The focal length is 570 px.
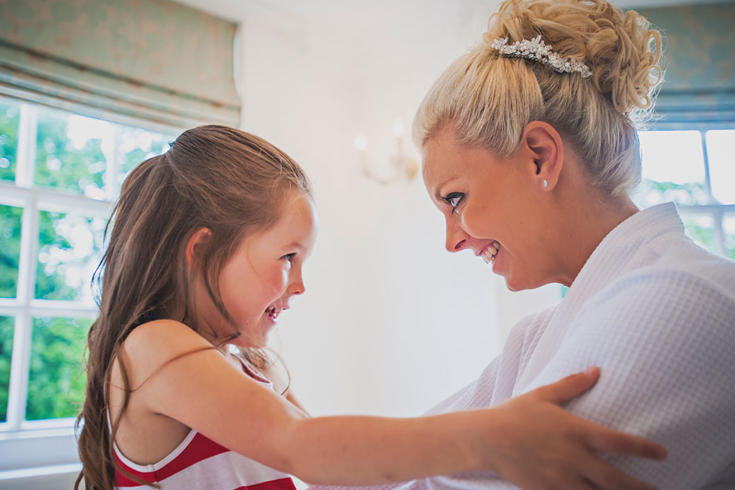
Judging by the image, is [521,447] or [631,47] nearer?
[521,447]

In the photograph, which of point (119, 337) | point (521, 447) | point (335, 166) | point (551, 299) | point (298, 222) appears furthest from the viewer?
point (335, 166)

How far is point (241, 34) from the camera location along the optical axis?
347 cm

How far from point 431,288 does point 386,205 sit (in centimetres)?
68

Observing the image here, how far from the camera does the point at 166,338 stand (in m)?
1.02

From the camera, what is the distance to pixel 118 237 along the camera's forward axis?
131 cm

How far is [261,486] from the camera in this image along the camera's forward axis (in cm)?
113

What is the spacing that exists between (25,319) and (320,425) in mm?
2321

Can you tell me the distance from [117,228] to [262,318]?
1.29ft

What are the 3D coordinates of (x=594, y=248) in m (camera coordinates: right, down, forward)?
(0.44, 0.01, 1.12)

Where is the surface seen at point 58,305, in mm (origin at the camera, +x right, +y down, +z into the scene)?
(-1472, 289, 2728)

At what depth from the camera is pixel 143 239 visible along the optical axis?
124cm

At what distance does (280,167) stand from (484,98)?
20.0 inches

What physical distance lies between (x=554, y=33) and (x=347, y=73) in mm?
3069

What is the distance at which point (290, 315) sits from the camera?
3403 mm

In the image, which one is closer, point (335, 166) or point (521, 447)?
point (521, 447)

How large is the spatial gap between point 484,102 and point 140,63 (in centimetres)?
242

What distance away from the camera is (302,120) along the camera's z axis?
12.1ft

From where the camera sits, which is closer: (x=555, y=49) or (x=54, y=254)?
(x=555, y=49)

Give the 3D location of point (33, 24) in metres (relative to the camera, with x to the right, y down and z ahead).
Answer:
(-1.54, -1.02, 2.65)

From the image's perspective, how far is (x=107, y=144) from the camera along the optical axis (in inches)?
119

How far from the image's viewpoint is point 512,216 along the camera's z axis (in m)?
1.15

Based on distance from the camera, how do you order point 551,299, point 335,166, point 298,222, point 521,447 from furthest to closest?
point 335,166, point 551,299, point 298,222, point 521,447
